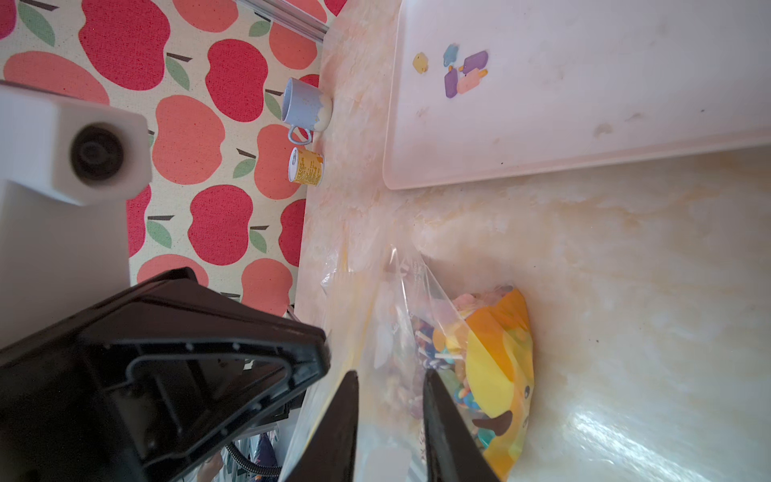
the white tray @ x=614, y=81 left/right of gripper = Right
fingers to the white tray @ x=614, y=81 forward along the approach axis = 13.5 centimeters
